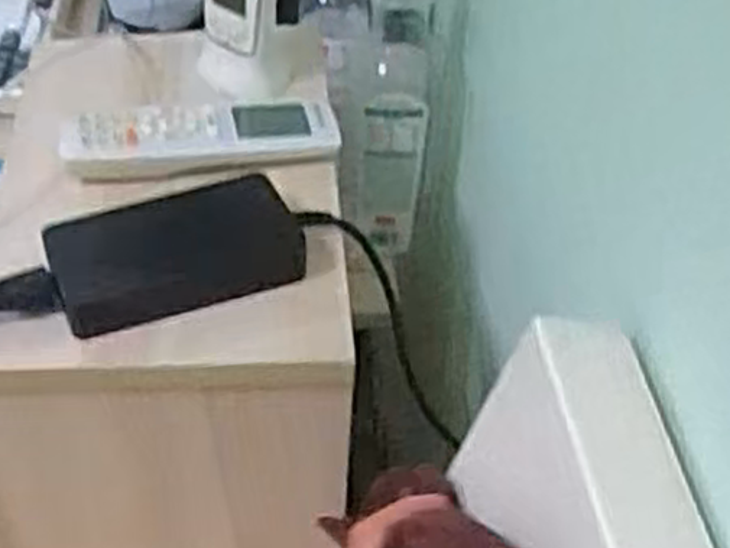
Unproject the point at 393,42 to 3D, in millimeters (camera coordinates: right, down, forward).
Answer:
(14, -169, 839)

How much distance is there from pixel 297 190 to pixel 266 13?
14.1 cm

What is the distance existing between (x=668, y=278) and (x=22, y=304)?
24.46 inches

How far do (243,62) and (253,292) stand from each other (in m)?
0.230

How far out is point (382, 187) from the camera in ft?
2.762

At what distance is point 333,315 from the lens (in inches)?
21.48

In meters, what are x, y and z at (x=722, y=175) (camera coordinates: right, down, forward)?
(0.280, -0.075, 0.963)

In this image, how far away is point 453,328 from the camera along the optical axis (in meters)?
0.944

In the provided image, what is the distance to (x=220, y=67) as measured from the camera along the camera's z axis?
740 mm

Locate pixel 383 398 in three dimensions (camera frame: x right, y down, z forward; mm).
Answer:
(11, 101, 873)

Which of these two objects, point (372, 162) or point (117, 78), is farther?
point (372, 162)

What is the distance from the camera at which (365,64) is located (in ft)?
2.788

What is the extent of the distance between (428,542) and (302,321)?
16.5 cm

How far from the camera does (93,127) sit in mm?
616

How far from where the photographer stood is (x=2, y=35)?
1111 mm

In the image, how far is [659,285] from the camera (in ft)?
3.220

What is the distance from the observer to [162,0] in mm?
1144

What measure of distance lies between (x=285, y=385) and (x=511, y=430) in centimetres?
11.1

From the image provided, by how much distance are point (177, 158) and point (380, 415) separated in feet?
1.102
